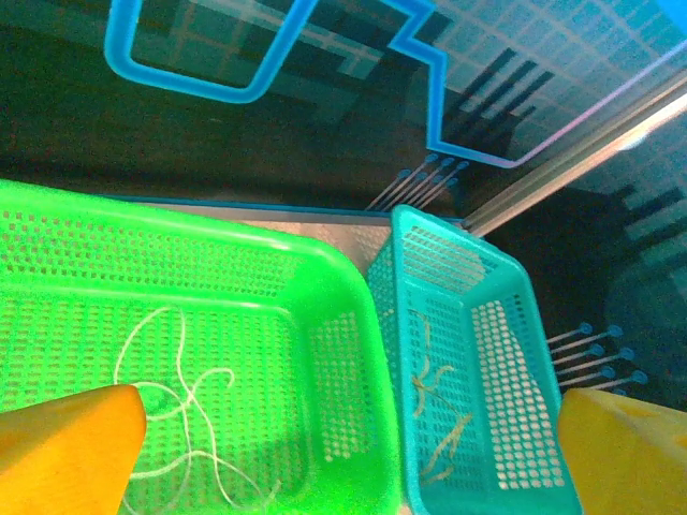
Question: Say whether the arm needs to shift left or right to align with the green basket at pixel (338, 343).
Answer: Left

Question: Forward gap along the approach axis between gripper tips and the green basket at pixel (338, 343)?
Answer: 273 mm

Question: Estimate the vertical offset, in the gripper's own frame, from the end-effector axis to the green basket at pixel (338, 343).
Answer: Down by 200 mm

